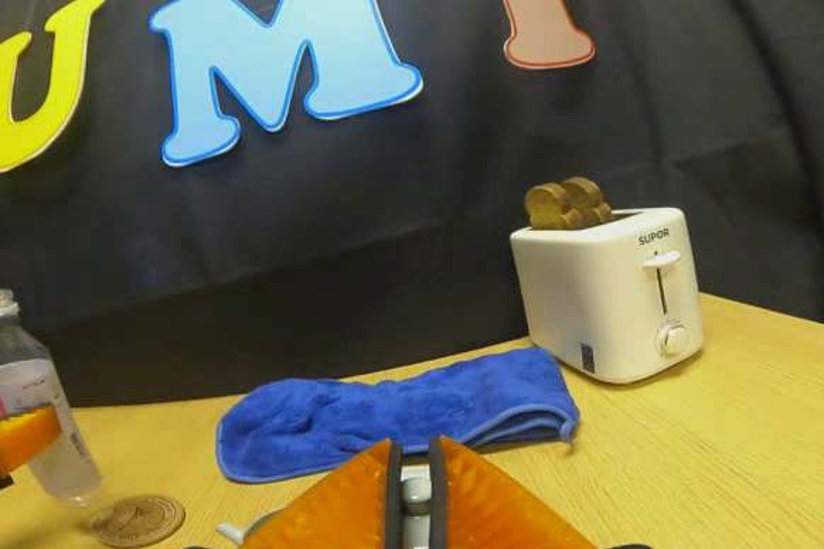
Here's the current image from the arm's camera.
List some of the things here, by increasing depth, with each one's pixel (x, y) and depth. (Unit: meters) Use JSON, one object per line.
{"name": "round wooden coaster", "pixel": [139, 521], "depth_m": 0.237}
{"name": "white toaster", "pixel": [618, 300], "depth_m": 0.334}
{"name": "blue towel", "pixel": [286, 428], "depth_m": 0.361}

